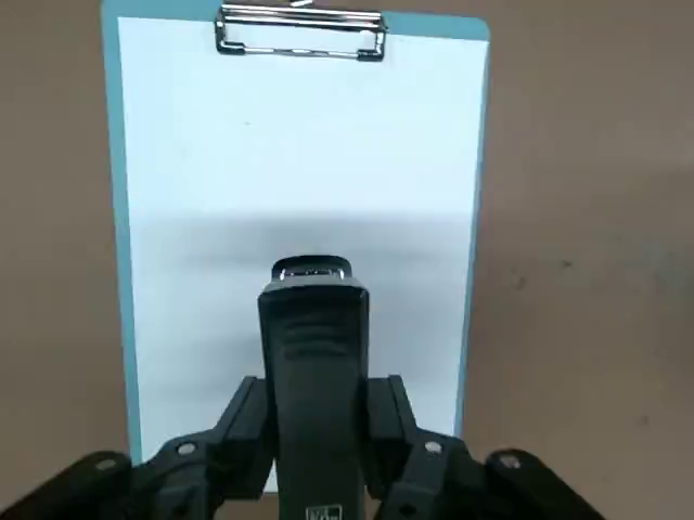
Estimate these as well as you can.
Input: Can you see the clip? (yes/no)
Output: yes
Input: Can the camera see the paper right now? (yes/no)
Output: yes
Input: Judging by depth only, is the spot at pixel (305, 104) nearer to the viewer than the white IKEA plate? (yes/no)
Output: I can't spot any white IKEA plate.
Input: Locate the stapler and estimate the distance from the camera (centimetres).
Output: (313, 358), 12 centimetres
